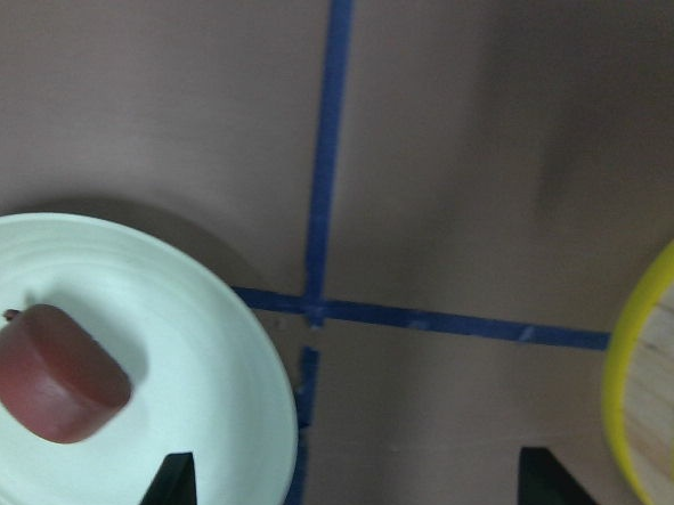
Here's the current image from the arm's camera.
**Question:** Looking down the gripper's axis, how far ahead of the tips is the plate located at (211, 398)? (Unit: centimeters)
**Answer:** 9.8

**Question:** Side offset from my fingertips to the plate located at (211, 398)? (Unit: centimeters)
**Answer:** left 6.3

